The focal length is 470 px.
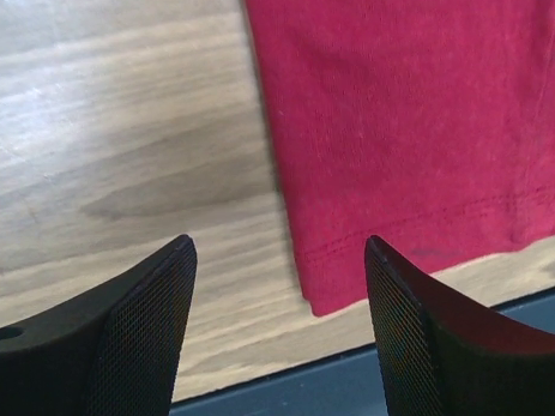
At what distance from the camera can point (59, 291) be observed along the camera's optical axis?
0.603 ft

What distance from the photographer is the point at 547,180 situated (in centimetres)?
19.9

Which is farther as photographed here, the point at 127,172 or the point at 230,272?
the point at 230,272

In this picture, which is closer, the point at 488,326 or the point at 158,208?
the point at 488,326

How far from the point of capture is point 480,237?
20.5 cm

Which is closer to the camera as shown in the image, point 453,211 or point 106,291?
point 106,291

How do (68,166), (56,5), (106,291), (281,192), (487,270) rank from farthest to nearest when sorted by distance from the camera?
(487,270) → (281,192) → (68,166) → (56,5) → (106,291)

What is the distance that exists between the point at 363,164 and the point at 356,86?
3.1 centimetres

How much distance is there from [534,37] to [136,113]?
14.5 cm

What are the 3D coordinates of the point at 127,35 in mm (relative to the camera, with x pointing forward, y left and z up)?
(142, 46, 52)

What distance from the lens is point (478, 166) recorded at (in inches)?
7.47

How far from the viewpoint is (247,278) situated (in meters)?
0.20

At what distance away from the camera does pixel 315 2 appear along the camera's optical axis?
0.476ft

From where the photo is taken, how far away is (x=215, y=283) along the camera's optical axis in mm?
198

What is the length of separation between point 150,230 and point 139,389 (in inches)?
3.40

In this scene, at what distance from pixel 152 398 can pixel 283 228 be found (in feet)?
0.31

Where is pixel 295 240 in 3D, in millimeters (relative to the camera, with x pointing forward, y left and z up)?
(192, -7, -13)

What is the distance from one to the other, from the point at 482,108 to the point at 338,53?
0.211ft

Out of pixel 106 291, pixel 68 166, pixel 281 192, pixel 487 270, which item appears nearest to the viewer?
pixel 106 291

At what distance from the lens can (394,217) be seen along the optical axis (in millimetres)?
194

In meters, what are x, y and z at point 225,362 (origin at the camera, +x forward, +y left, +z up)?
(0.223, 0.024, -0.072)

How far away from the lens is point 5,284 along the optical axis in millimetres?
177

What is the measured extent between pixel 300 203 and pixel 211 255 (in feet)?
0.14
